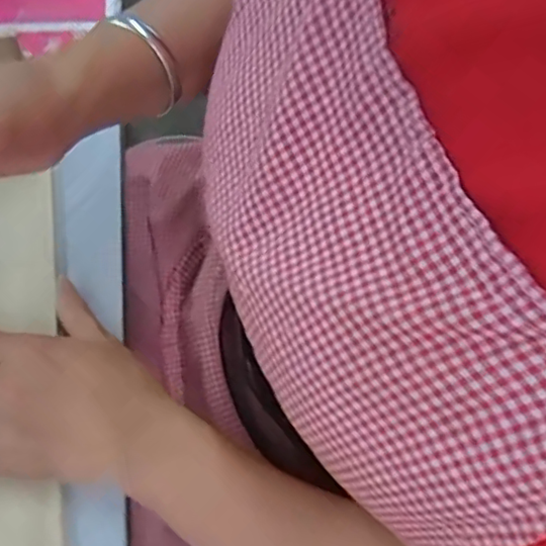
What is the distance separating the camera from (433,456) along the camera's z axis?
19.1 cm

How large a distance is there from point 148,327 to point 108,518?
8.44 inches

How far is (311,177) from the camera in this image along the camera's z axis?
0.760ft

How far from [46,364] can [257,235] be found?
7.12 inches

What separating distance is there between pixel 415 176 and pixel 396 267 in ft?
0.094

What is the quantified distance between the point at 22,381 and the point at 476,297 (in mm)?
269

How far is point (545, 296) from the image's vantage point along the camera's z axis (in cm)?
15.9

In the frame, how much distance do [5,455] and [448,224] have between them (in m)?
0.280

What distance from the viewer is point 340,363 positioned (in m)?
0.209

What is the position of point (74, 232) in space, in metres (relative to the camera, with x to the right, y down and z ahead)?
(-0.146, -0.030, 0.432)

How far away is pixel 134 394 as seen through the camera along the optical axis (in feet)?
1.161

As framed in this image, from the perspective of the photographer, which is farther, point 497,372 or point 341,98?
point 341,98

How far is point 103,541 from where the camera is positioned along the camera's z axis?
1.170 ft

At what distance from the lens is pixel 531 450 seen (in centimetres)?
16.7

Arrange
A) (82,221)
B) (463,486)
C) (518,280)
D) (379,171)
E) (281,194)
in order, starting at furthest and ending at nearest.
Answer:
(82,221)
(281,194)
(379,171)
(463,486)
(518,280)

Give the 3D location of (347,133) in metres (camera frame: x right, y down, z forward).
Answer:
(0.025, -0.049, 0.220)

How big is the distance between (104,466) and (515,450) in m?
0.232

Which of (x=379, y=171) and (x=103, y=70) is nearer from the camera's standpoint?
(x=379, y=171)

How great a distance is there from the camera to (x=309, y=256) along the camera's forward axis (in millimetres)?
223

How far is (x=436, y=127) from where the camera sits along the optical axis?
0.627 ft

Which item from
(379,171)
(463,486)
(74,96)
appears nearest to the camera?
(463,486)

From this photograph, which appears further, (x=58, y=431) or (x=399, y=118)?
(x=58, y=431)

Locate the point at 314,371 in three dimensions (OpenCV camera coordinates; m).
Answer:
(0.014, 0.034, 0.218)
